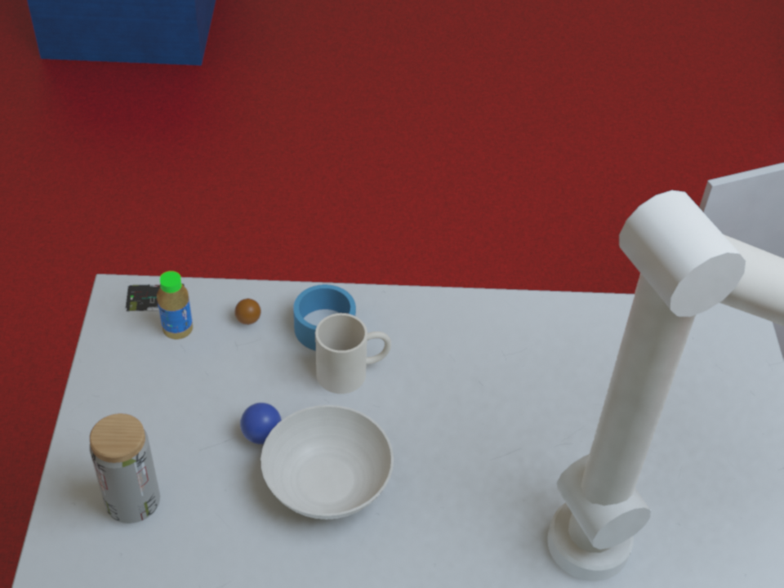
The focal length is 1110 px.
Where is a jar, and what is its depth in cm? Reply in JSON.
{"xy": [124, 468], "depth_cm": 133.2}
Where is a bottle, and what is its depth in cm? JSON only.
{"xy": [174, 306], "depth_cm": 158.5}
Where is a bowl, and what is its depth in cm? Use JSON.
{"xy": [327, 461], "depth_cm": 149.8}
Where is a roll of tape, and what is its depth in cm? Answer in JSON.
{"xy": [318, 302], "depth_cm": 167.6}
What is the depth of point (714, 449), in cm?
154.2
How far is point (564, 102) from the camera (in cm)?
326.7
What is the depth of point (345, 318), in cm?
156.4
